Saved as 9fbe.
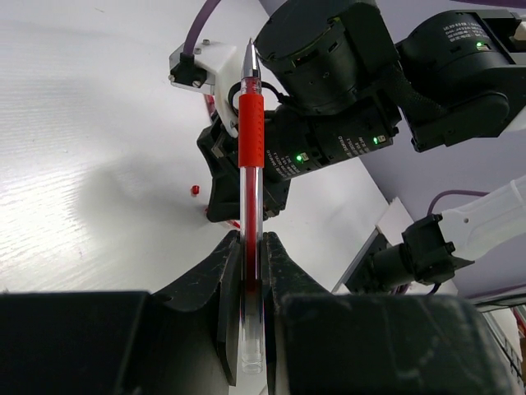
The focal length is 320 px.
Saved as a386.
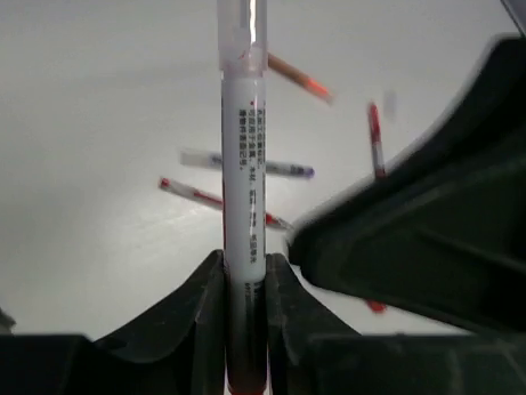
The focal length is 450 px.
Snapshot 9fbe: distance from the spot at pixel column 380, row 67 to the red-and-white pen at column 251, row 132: 112 millimeters
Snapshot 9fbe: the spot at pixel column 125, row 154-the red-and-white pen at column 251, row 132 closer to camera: The red-and-white pen at column 251, row 132
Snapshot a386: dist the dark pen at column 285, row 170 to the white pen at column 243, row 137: 375 millimeters
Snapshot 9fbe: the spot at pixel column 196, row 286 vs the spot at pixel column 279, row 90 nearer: The spot at pixel column 196, row 286
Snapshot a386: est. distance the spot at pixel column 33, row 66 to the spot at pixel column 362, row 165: 360 millimeters
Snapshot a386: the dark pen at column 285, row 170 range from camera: 482 millimeters
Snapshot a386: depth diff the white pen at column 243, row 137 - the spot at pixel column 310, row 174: -384 millimeters
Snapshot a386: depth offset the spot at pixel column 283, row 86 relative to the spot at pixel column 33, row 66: 95 millimeters
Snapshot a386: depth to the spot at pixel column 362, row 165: 522 millimeters
